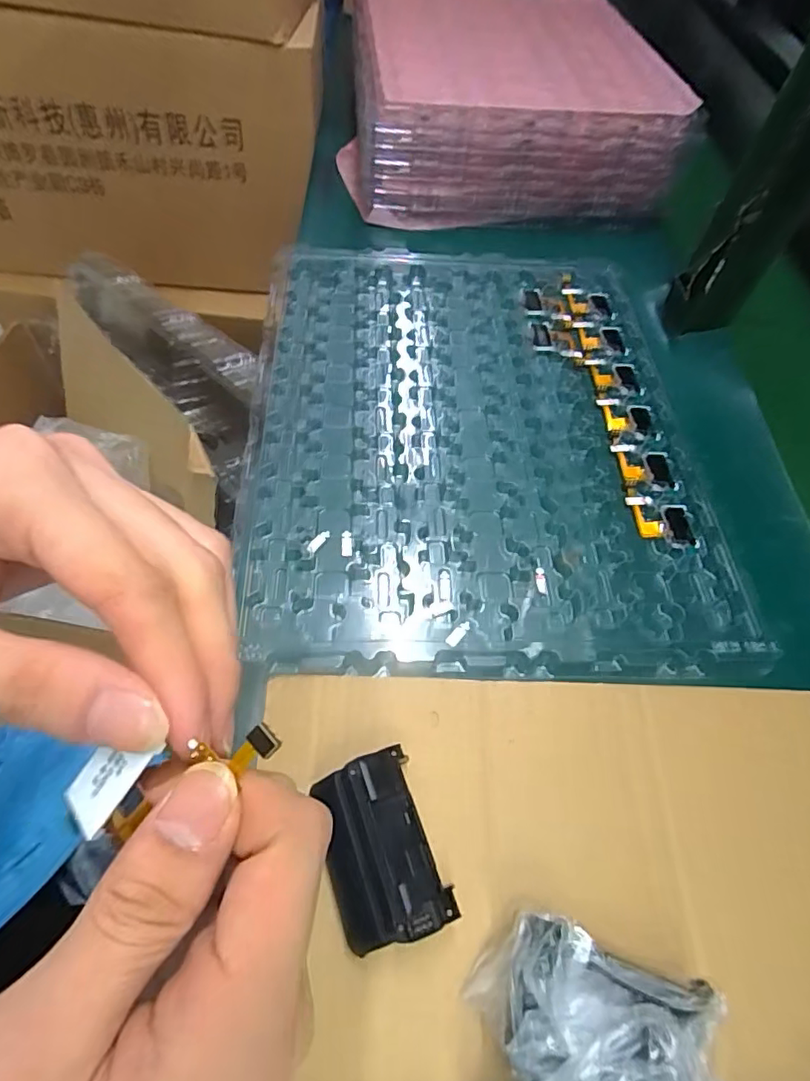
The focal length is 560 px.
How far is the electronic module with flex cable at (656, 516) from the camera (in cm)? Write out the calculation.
Endpoints: (627, 490), (698, 544)
Physical size ≈ 5.7 cm
Size in the image = √((698 - 627)² + (544 - 490)²) = 89 px
Depth = focal length · physical size / size in the image = 560 · 5.7 / 89 = 35.9 cm
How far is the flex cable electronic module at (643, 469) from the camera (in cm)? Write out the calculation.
Endpoints: (612, 446), (674, 487)
Physical size ≈ 5.1 cm
Size in the image = √((674 - 612)² + (487 - 446)²) = 74 px
Depth = focal length · physical size / size in the image = 560 · 5.1 / 74 = 38.6 cm
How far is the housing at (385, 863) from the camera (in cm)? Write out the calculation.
Endpoints: (349, 761), (412, 942)
Physical size ≈ 8.3 cm
Size in the image = √((412 - 349)² + (942 - 761)²) = 192 px
Depth = focal length · physical size / size in the image = 560 · 8.3 / 192 = 24.2 cm
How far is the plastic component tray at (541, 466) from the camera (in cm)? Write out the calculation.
Endpoints: (242, 652), (779, 652)
Physical size ≈ 37.8 cm
Size in the image = 779 - 242 = 537 px
Depth = focal length · physical size / size in the image = 560 · 37.8 / 537 = 39.4 cm
